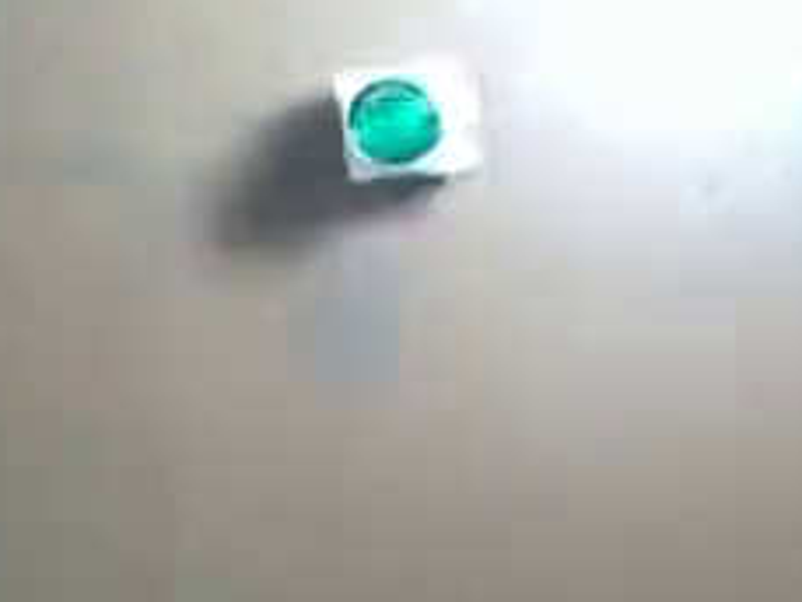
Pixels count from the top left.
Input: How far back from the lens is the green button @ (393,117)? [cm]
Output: It's roughly 34.3 cm from the lens.
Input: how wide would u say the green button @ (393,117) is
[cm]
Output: Something like 2.2 cm.
